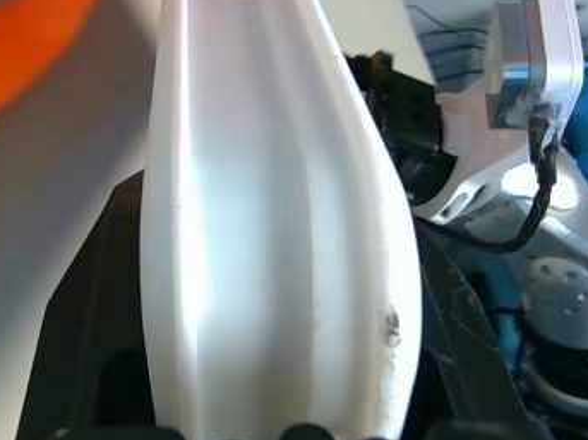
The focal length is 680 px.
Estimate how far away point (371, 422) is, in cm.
7.1
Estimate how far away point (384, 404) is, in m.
0.072
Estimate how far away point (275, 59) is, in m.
0.101
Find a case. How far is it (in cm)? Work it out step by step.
Location: (258, 139)
Edges: (146, 162), (390, 157)
Span in the image = √((390 − 146)² + (162 − 157)²) = 244 px
True span ≈ 3.1 cm
Depth = focal length × true span / span in the image = 680 × 3.1 / 244 = 8.6 cm
